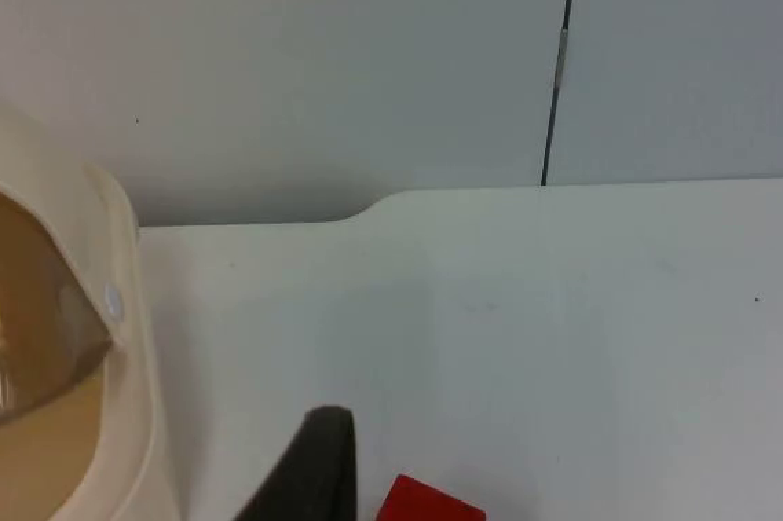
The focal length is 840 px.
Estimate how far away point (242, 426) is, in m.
0.516
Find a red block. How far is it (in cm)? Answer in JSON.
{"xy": [417, 516], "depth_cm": 42.4}
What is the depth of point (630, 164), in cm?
62.0
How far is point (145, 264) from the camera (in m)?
0.607
